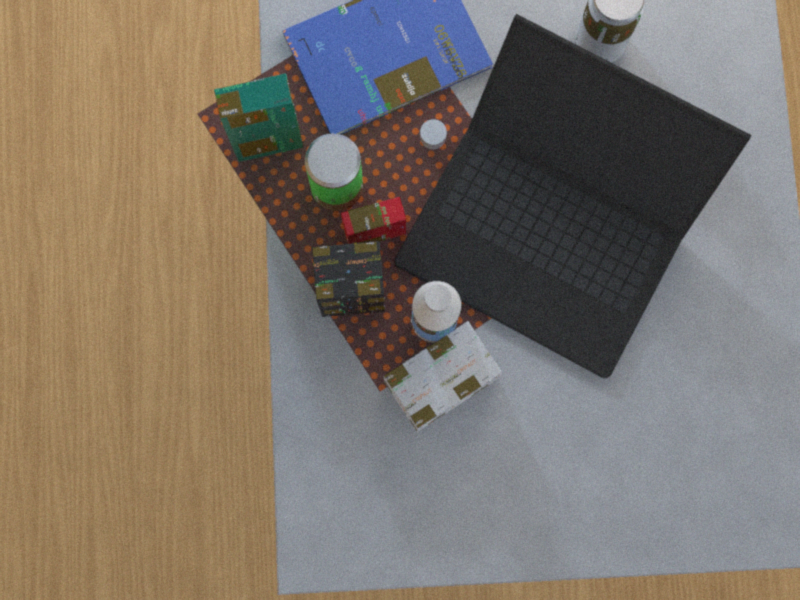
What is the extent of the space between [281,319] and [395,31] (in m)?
0.402

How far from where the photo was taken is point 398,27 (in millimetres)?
1628

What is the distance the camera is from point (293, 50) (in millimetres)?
1622

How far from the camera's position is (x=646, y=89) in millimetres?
1450

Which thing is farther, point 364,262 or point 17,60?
point 17,60

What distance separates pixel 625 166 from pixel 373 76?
1.124ft

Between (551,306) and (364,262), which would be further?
(551,306)

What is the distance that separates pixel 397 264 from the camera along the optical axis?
61.98 inches

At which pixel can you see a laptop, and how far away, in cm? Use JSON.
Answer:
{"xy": [568, 196], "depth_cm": 159.0}

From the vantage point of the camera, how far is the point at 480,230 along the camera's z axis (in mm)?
1582

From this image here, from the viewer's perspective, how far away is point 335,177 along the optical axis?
148.0 centimetres

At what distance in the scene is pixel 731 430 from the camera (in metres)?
1.551

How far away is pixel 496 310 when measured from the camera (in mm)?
1564

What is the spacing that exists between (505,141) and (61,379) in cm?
120.5

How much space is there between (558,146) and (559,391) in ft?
0.998

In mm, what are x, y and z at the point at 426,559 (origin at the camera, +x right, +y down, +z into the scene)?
(32, 314, 1522)

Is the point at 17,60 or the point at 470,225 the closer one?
the point at 470,225

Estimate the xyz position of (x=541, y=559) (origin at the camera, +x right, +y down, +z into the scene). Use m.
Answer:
(0.171, 0.314, 1.522)
